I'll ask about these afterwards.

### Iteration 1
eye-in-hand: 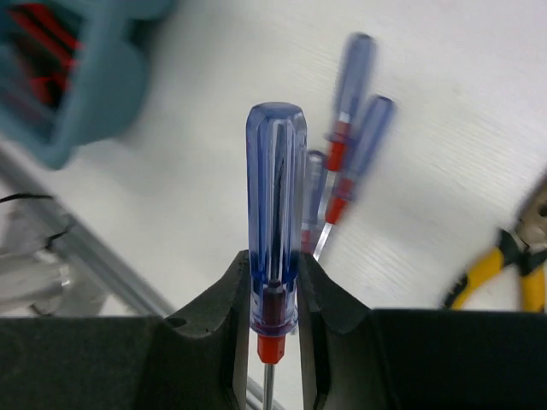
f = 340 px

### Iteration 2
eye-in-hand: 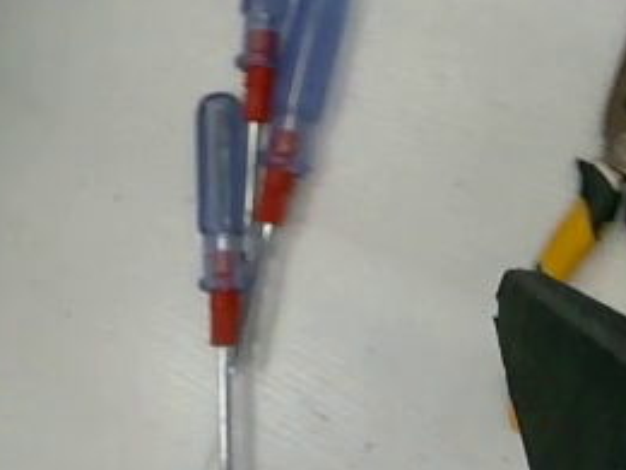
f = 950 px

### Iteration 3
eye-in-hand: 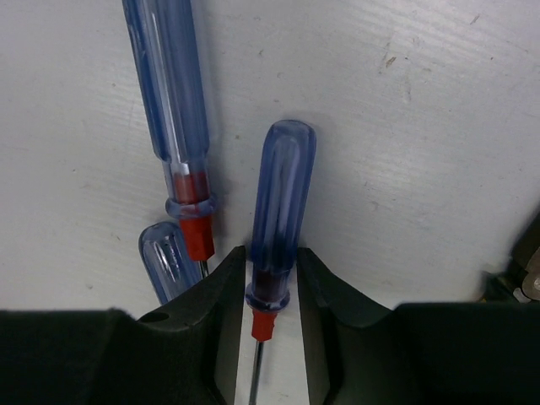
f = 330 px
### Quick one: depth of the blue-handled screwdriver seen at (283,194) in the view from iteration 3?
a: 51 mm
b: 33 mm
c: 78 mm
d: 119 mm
d

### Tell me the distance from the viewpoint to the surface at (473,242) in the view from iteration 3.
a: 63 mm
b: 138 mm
b

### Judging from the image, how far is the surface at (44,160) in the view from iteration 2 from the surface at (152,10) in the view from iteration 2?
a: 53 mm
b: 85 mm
b

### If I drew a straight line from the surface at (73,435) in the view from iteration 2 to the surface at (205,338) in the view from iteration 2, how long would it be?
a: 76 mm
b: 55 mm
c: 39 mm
a

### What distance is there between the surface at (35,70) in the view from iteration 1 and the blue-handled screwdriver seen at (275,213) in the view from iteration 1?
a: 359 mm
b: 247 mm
a

